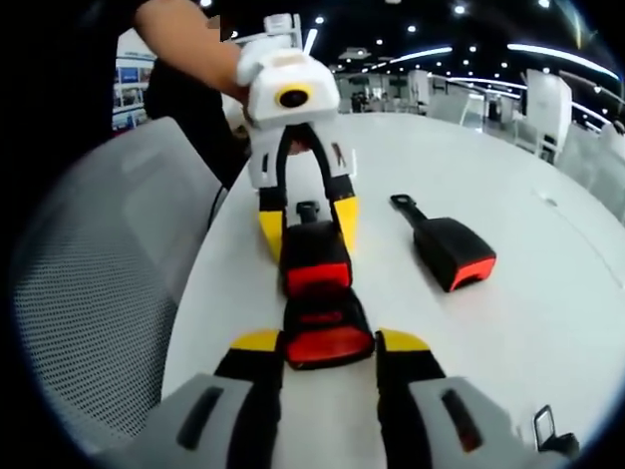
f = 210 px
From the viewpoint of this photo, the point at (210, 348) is 0.126 meters away.
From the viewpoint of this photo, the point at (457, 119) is 1.000 meters away.
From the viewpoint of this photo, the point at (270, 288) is 0.169 meters away.
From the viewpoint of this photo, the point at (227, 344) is 0.129 meters away.
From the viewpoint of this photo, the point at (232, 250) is 0.217 meters away.
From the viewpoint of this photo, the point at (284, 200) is 0.182 meters away.
